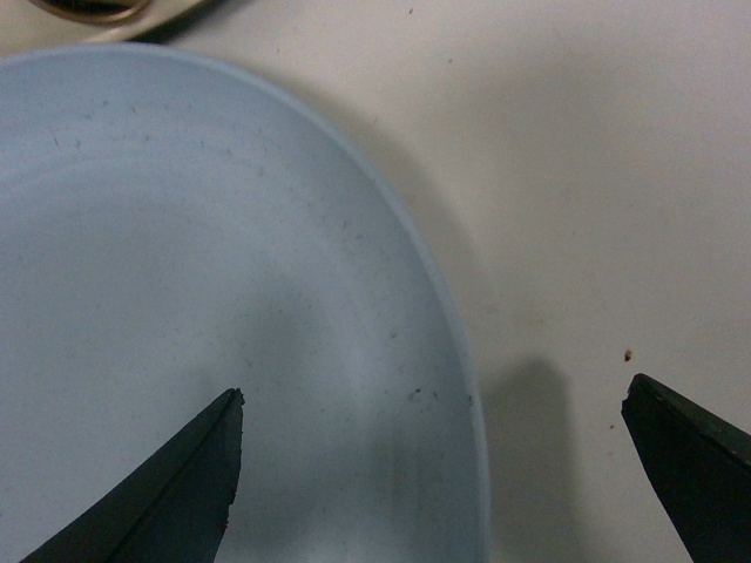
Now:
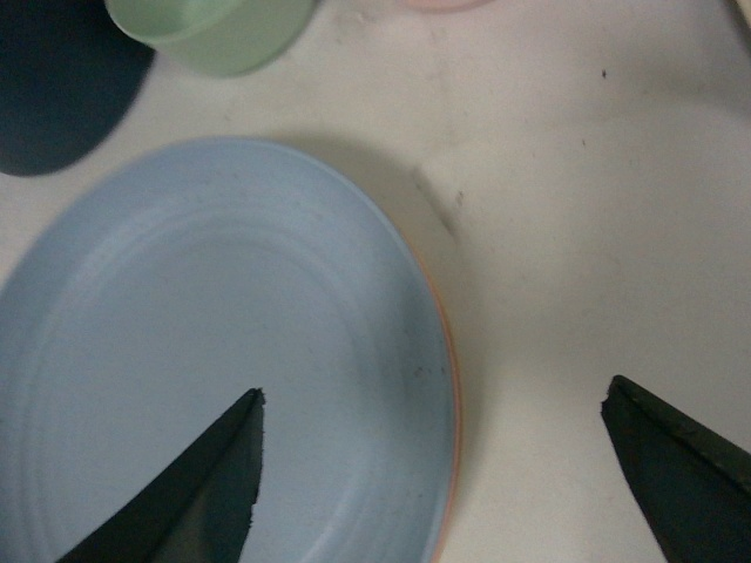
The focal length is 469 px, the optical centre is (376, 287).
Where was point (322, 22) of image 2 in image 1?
out of view
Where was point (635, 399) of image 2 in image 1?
on the gripper
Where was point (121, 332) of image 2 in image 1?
out of view
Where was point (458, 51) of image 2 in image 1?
out of view
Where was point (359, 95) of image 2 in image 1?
out of view
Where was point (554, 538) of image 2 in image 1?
out of view
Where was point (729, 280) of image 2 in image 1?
out of view
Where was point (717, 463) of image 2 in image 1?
on the gripper
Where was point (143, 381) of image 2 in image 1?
out of view
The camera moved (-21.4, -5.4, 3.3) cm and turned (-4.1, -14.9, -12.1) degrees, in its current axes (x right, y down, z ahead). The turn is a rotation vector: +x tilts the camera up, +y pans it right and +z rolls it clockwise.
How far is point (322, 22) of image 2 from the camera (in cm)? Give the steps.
In image 1: out of view, so can't triangulate
Estimated depth ≈ 24.7 cm
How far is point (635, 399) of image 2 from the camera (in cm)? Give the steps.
In image 1: it moves with the camera, so can't triangulate
Estimated depth ≈ 8.9 cm
